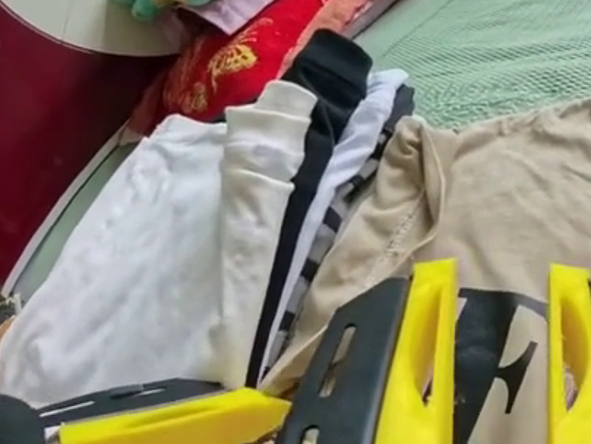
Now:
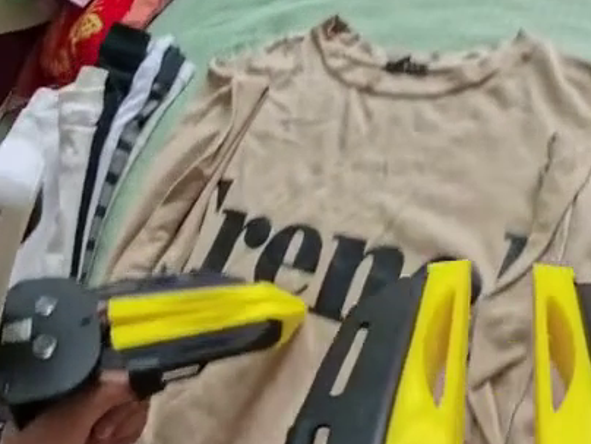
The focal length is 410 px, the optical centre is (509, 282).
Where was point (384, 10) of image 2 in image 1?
out of view
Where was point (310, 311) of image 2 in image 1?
out of view
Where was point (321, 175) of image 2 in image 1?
out of view
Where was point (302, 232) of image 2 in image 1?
out of view
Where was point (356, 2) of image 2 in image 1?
out of view
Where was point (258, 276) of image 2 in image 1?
out of view
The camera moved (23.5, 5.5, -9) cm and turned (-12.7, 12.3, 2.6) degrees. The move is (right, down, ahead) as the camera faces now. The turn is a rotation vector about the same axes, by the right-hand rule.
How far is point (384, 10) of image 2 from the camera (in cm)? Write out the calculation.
Same point in image 1: out of view, so can't triangulate
Depth ≈ 37.7 cm
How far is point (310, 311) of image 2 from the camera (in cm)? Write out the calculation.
Same point in image 1: out of view, so can't triangulate
Depth ≈ 27.6 cm
